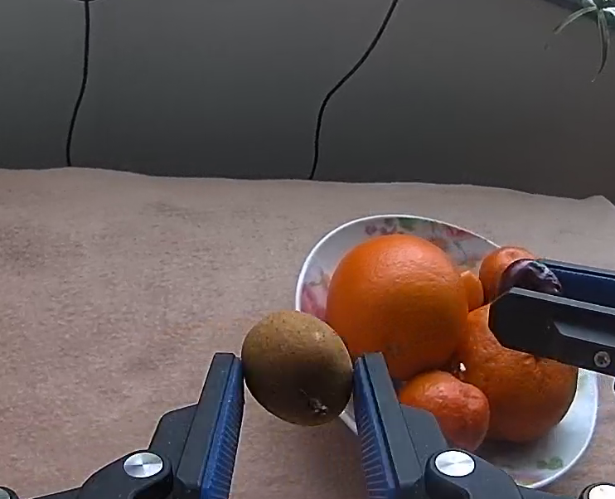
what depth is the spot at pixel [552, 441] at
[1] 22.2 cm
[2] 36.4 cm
1
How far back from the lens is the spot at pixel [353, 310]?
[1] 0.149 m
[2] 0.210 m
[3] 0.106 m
2
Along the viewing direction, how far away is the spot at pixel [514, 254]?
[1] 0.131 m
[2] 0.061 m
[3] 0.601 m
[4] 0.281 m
4
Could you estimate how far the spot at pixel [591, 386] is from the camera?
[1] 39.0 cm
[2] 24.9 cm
2
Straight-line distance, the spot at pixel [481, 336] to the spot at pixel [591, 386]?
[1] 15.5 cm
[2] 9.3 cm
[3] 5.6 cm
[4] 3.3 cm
2
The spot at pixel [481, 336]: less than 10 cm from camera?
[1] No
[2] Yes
1
